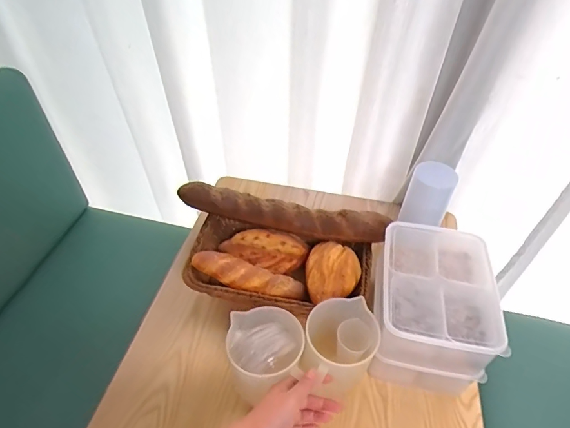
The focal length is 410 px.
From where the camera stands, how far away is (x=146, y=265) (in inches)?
72.52

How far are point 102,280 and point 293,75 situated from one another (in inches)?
48.19

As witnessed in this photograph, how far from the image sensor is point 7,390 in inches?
49.64

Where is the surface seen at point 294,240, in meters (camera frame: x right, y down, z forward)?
(0.021, 0.056, 0.857)

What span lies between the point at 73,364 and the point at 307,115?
1.338 meters

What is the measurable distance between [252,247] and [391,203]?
1.308 ft

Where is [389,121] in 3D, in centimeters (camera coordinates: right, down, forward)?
(23.2, -20.6, 91.2)

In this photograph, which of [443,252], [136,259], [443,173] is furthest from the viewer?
[136,259]

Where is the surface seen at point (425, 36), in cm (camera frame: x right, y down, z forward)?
(26.1, -32.9, 75.8)

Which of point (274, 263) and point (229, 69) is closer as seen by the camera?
point (274, 263)

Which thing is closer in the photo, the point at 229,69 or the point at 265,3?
the point at 265,3

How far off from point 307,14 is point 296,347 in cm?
58.9

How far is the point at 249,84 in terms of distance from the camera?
101.4 cm

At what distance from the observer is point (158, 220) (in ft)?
5.226

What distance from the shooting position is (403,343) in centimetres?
61.4

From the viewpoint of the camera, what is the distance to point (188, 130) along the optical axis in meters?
1.232

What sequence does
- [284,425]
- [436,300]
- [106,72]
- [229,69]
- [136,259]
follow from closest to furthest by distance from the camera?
[284,425]
[436,300]
[229,69]
[106,72]
[136,259]

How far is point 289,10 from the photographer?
0.840 metres

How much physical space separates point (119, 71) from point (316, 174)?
1.997ft

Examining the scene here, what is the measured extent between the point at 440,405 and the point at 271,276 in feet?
1.197

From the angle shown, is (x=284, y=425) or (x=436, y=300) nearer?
(x=284, y=425)

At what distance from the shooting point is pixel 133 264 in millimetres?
1791

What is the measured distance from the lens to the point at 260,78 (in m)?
1.005
